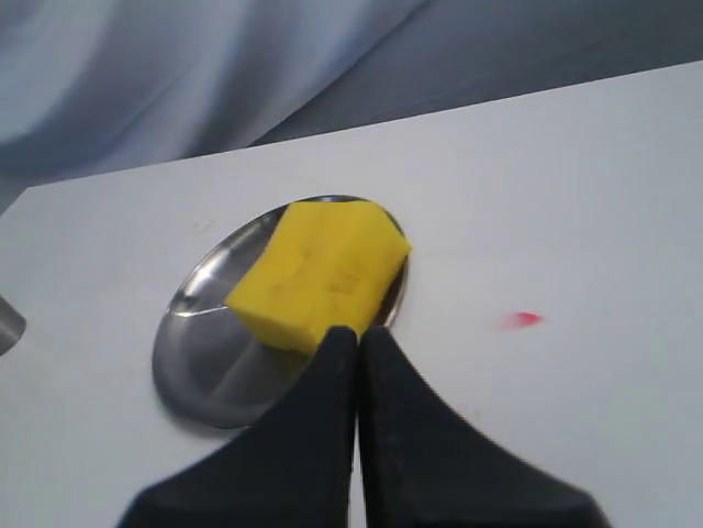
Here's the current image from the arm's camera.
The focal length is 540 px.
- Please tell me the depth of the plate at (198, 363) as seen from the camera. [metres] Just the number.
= 0.508
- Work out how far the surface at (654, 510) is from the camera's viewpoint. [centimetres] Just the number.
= 30.0
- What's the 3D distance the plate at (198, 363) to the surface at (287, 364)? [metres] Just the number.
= 0.100
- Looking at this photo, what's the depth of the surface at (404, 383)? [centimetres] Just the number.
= 9.7
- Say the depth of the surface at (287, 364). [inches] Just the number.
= 18.2
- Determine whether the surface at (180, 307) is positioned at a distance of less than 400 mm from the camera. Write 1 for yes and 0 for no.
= 0
